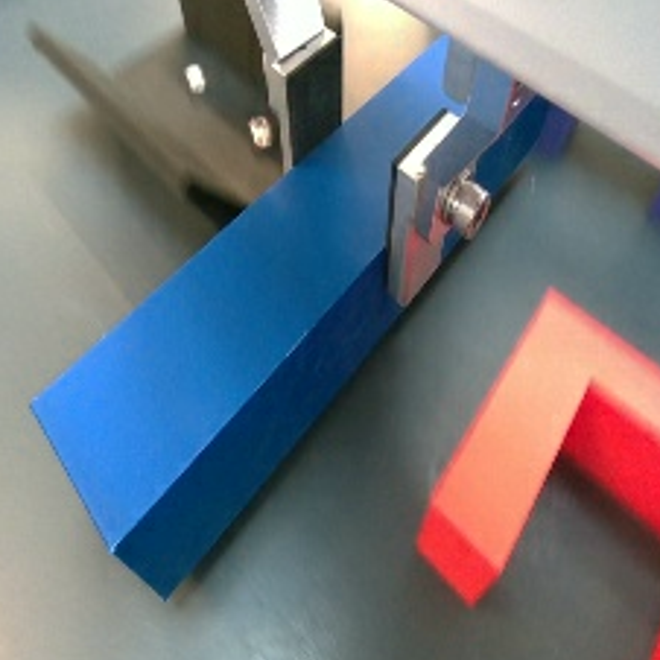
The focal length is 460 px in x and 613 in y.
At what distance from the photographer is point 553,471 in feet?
0.487

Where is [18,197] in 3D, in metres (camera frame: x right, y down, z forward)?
(-0.145, -0.047, 0.211)

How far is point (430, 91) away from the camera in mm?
176

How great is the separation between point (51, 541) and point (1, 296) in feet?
0.289

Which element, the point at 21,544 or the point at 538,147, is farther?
the point at 538,147

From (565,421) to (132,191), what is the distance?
0.628 feet

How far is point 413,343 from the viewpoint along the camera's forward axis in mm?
171

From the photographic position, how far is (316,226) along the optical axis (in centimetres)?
14.5

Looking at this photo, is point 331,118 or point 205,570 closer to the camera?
point 205,570

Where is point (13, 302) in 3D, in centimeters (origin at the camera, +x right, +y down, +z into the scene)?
(-12.8, -0.8, 18.4)

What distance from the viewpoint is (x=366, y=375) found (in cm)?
16.6

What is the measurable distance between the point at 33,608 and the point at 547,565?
15.2 centimetres

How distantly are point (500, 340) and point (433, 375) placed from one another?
0.029 m

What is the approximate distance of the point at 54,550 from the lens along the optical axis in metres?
0.141

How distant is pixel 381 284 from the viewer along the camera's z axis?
0.151 m

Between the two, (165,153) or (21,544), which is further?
(165,153)

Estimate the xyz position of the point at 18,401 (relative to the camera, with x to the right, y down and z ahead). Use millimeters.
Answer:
(-112, 19, 164)

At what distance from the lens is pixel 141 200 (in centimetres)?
20.9

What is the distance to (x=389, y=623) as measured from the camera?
0.130 m

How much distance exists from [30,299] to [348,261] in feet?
0.444

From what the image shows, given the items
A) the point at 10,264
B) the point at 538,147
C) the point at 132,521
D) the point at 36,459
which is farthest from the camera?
the point at 538,147

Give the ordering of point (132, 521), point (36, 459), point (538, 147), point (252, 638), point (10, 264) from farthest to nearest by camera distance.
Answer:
point (538, 147) → point (10, 264) → point (36, 459) → point (252, 638) → point (132, 521)

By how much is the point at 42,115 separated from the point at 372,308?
0.204 meters
